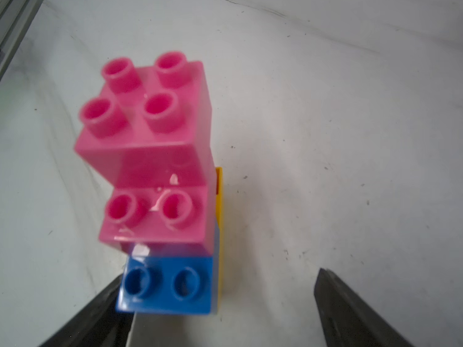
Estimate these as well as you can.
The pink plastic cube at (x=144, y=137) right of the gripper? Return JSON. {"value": false}
